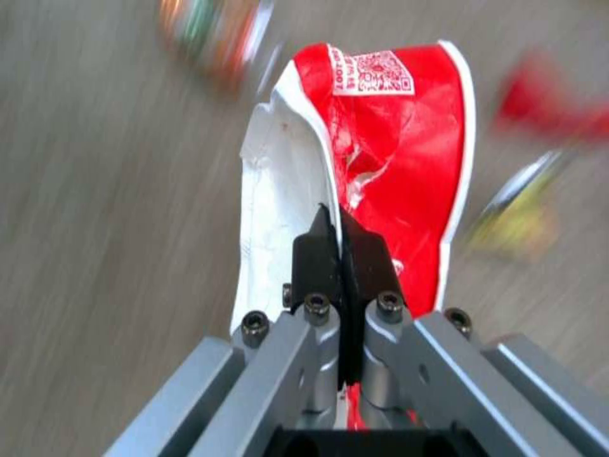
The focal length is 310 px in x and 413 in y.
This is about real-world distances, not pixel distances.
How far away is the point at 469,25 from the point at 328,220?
0.348m

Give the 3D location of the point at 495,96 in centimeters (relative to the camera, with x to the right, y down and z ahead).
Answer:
(21.8, -11.2, 35.4)

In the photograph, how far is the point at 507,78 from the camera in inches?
14.11

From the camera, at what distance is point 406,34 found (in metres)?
0.344

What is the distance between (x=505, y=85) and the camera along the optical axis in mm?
356

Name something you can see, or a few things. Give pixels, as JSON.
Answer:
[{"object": "cup", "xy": [394, 146]}]

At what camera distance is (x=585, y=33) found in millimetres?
402

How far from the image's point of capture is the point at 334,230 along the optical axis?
130 millimetres

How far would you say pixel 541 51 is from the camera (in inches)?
14.86

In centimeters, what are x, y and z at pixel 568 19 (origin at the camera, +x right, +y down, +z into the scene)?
(34.6, -20.4, 40.5)

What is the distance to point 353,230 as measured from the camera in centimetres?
12.5

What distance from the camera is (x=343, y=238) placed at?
125 millimetres
